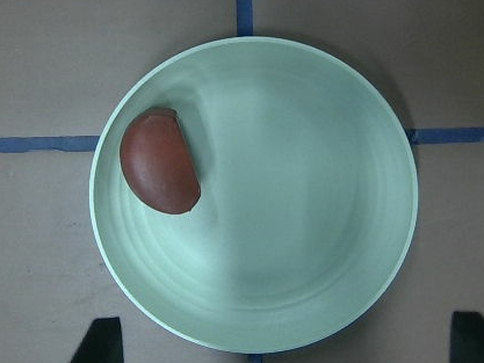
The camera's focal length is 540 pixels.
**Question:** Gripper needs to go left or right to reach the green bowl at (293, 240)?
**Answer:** right

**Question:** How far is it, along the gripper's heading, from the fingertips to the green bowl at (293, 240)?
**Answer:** 19.1 centimeters

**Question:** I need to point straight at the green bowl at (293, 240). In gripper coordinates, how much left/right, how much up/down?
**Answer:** right: 2.0 centimeters, down: 3.2 centimeters

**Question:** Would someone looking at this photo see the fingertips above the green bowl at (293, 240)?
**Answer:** no

